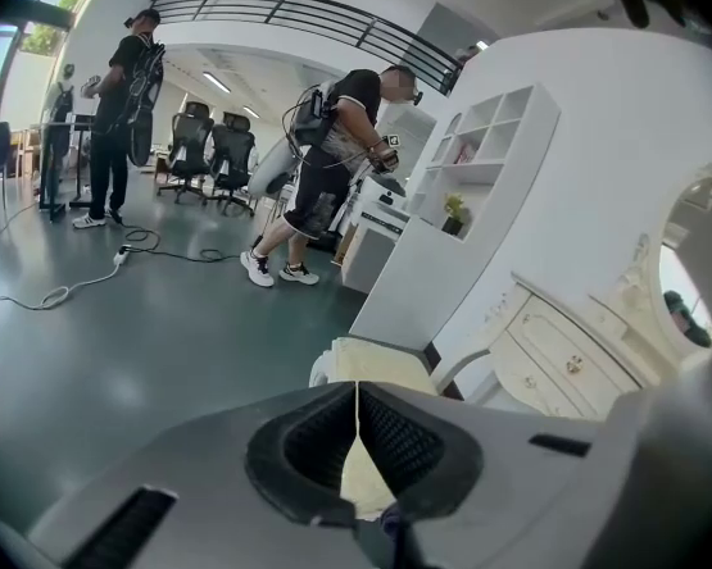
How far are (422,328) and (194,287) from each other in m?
1.398

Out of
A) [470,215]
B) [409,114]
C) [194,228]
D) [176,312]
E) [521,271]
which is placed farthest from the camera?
[409,114]

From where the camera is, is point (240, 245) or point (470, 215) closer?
point (470, 215)

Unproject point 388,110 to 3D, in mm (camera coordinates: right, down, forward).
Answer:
(565, -3006, 2643)

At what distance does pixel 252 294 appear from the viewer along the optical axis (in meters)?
1.079

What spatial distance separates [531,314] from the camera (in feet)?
1.271

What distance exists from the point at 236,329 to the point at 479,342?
982 mm

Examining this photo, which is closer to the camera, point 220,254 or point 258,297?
point 258,297

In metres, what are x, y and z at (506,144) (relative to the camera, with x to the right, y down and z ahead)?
(1.001, -0.933, 0.922)

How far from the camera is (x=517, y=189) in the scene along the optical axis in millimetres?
837

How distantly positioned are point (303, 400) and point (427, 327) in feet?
4.148

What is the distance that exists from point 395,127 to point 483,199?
3201mm

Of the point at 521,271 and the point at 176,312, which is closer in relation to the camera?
the point at 176,312

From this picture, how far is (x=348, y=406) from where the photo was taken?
0.096 m

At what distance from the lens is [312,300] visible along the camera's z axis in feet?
4.276

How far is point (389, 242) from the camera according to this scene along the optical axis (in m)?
1.541

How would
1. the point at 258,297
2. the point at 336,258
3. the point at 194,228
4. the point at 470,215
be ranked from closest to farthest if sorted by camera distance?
the point at 258,297, the point at 470,215, the point at 194,228, the point at 336,258

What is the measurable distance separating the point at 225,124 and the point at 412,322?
2.567m

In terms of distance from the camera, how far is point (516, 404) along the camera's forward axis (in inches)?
25.72

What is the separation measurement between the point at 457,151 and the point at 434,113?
1770 mm

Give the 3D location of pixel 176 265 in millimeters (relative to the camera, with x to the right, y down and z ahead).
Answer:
(-1112, -115, 934)

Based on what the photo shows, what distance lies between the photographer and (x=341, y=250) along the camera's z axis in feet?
6.635

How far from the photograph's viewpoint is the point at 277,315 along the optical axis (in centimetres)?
102.7
